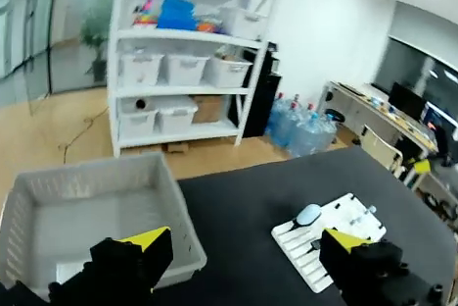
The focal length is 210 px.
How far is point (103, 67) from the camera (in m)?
2.24
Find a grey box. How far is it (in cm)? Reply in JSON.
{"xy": [89, 211], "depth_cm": 30.3}
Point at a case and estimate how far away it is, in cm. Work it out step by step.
Pixel: (309, 213)
Edges: (298, 225), (318, 205)
Span in the image = sqrt((318 - 298)**2 + (225 - 205)**2) = 28 px
True span ~ 5.4 cm
Distance = focal length * true span / span in the image = 210 * 5.4 / 28 = 40.5 cm
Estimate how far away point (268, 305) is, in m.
0.26
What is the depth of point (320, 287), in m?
0.29
